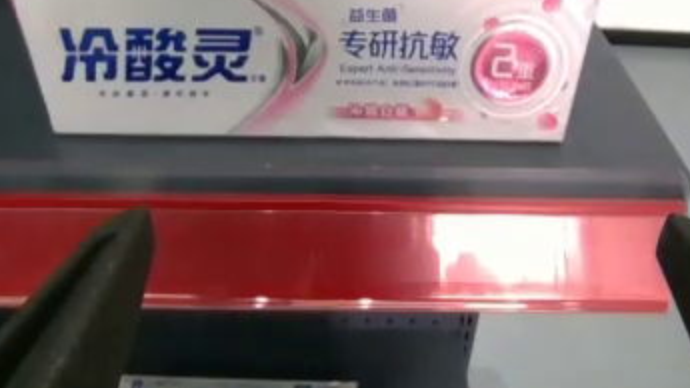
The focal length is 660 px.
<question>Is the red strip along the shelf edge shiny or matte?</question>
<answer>Shiny</answer>
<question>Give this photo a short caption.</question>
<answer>Boxed product on a store shelf</answer>
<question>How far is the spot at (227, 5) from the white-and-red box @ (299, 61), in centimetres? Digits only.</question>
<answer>3.1</answer>
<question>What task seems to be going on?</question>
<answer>Picking or stocking shelf items</answer>
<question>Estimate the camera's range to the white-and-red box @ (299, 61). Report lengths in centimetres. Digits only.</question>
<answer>24.0</answer>
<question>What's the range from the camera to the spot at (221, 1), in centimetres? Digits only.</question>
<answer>23.1</answer>
